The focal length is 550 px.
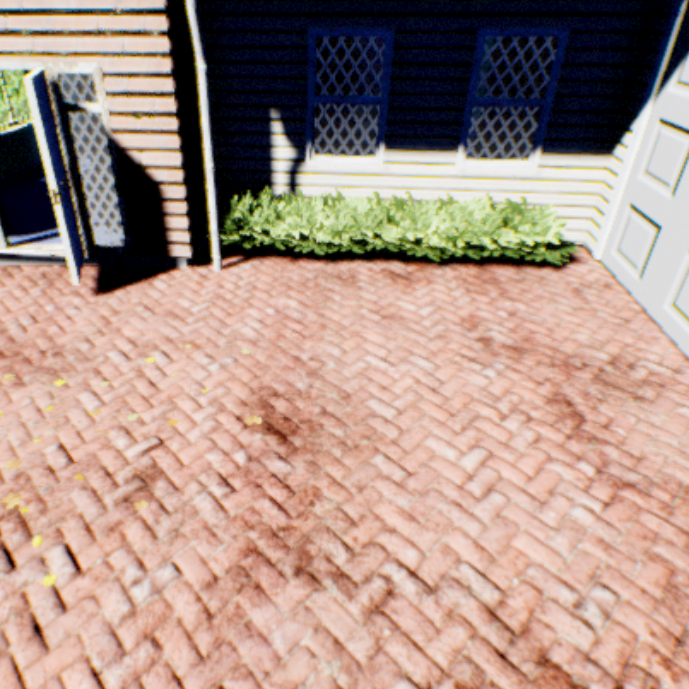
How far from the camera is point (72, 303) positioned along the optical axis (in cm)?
641

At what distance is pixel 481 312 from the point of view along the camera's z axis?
6.53 m

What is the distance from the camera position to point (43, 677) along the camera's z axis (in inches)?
106

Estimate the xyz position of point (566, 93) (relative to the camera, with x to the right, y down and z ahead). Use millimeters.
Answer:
(2669, -3046, 7278)

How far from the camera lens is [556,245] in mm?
7766

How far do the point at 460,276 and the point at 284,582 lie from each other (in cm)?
505

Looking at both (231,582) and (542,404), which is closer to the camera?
(231,582)

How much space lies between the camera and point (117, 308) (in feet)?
20.8

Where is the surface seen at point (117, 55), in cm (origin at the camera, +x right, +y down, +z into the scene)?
(-254, -318, 602)

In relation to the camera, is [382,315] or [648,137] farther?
[648,137]

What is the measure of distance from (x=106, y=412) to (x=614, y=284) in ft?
20.3

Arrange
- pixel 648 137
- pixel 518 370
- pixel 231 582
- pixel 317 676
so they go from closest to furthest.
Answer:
1. pixel 317 676
2. pixel 231 582
3. pixel 518 370
4. pixel 648 137

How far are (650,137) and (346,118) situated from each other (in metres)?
3.67

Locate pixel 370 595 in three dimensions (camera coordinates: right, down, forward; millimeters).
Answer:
(144, 1539, 3273)

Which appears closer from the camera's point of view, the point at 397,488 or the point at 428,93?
the point at 397,488

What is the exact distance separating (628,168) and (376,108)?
22.7 ft

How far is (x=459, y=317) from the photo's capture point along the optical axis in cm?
641

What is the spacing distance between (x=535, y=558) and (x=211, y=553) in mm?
2106

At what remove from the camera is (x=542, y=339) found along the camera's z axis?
6.04 m

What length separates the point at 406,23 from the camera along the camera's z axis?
689 cm

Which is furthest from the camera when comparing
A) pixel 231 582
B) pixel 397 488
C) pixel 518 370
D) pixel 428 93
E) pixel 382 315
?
pixel 428 93

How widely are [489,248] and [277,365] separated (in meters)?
3.61

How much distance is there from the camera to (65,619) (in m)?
2.98
